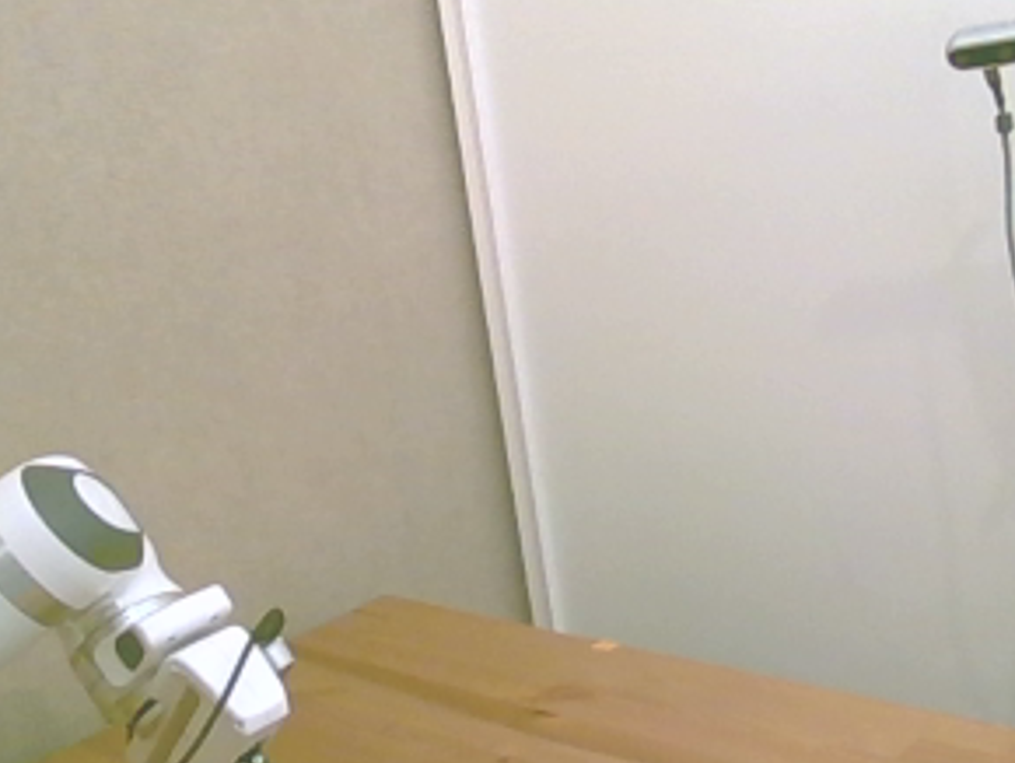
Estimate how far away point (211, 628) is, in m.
0.875
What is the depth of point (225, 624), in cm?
87.5
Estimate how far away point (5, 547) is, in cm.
81.8
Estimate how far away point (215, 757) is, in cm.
87.2
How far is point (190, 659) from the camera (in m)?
0.844
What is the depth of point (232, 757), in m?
0.870
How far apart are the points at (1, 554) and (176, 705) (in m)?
0.151
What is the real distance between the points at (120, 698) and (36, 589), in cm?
10.3
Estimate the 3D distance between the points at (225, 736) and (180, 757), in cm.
7.6
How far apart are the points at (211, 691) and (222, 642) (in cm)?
3.4
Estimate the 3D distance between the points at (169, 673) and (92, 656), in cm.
6.8
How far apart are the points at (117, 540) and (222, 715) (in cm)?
12.6
